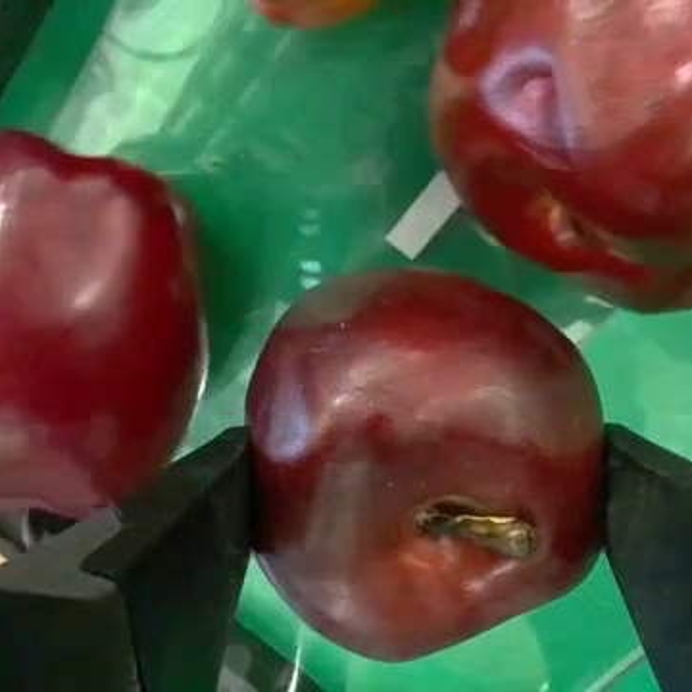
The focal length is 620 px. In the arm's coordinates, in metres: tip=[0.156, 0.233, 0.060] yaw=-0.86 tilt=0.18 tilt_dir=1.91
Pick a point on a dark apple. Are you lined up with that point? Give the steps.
Dark apple: pixel (425, 414)
Spot straight below the gripper: (429, 460)
Error right in the image ≈ 0.000 m
Error up in the image ≈ 0.017 m
Image right, in the arm's axes = (cos(yaw), sin(yaw)) = (cos(-0.86), sin(-0.86)) = (0.652, -0.758)
Image up, in the arm's axes = (-sin(yaw), cos(yaw)) = (0.758, 0.652)
Move = error right × image right + error up × image up = 0.000 × (0.652, -0.758) + 0.017 × (0.758, 0.652) = (0.013, 0.011) m
New position = tip + move = (0.156, 0.233) + (0.013, 0.011) = (0.169, 0.244) m
Length of the move = √(0.013² + 0.011²) = 0.017 m
Lined up (within 0.02 m)? 0.017 < 0.02, so yes
